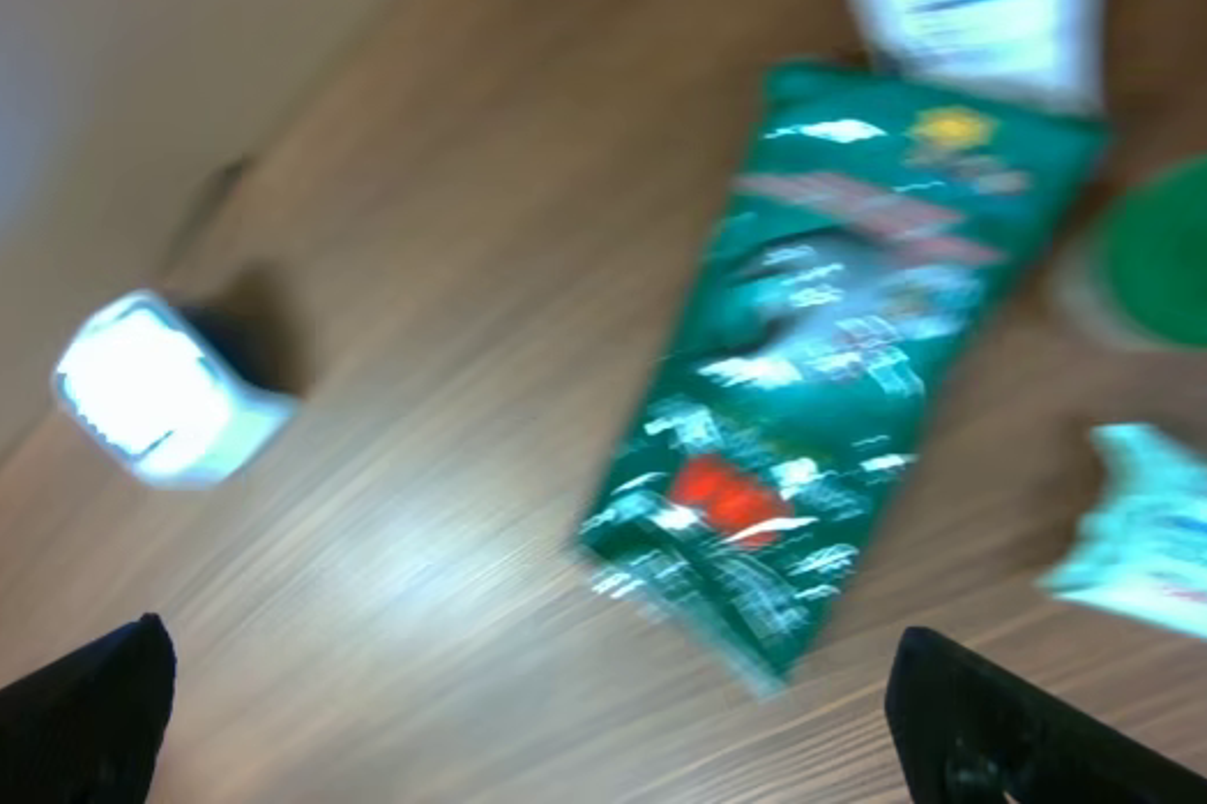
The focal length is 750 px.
Based on the photo, the length of the packet at pixel (x=908, y=183) is estimated at 28 cm.
A grasp on the packet at pixel (x=908, y=183) requires a jaw opening of about 12 cm.
Ranking the green-lidded jar at pixel (x=1168, y=282) and the packet at pixel (x=908, y=183) by depth, the farther comes out as the packet.
In the real scene, the packet at pixel (x=908, y=183) and the green-lidded jar at pixel (x=1168, y=282) are separated by 11 cm, point to point.
